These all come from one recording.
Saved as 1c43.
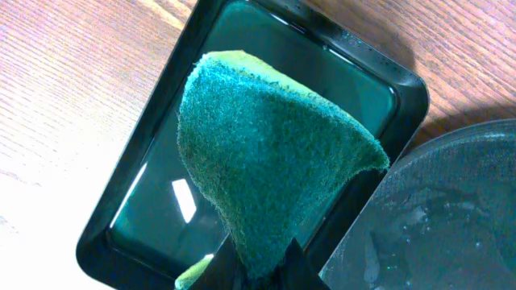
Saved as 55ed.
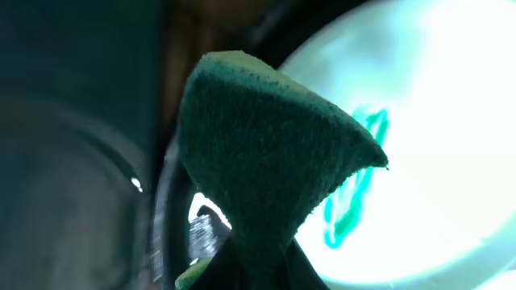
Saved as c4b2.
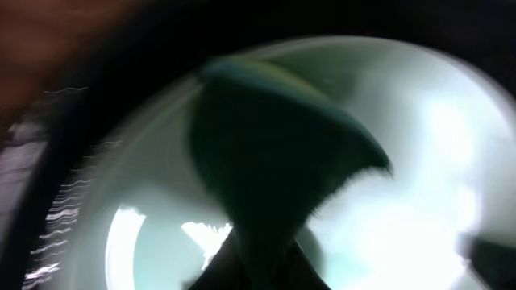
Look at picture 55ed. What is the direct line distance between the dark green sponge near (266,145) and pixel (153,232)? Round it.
0.12 metres
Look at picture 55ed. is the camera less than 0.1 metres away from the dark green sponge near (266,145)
yes
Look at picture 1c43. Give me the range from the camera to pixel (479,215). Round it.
0.25 metres
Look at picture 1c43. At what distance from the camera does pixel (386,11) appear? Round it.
0.22 metres
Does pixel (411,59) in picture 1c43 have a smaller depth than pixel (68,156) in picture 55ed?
no
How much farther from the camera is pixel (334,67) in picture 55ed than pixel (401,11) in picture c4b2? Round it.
0.04 metres
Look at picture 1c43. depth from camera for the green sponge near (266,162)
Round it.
0.06 metres
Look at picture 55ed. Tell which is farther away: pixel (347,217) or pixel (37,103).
pixel (347,217)
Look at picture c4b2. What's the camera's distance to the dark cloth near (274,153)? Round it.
0.09 metres
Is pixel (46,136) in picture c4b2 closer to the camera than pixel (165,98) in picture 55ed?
yes
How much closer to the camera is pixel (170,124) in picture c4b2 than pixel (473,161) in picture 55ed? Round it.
0.07 metres
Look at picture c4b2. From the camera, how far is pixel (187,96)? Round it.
0.08 metres
